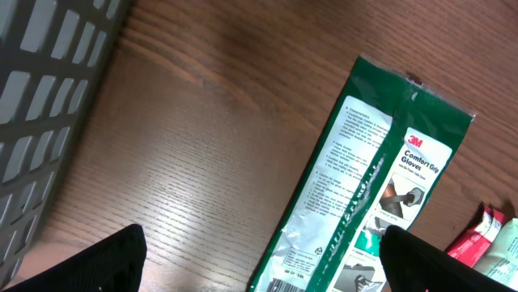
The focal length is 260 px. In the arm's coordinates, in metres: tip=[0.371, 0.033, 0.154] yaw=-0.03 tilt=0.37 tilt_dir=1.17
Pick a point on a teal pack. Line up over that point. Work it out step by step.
Teal pack: at (394, 130)
Spot straight below the gripper: (236, 163)
Error right in the image: about 0.153 m
Error up in the image: about 0.035 m
Image right, in the arm's axes = (cos(yaw), sin(yaw)) = (cos(-0.03), sin(-0.03)) = (1.000, -0.030)
Image up, in the arm's axes = (-sin(yaw), cos(yaw)) = (0.030, 1.000)
Move = error right * image right + error up * image up = 0.153 * (1.000, -0.030) + 0.035 * (0.030, 1.000) = (0.154, 0.030) m
Target = tip + move = (0.371, 0.033) + (0.154, 0.030) = (0.525, 0.063) m
Distance to move = sqrt(0.154^2 + 0.030^2) = 0.157 m
Lined up before moving (within 0.02 m)? 0.157 >= 0.02, so no
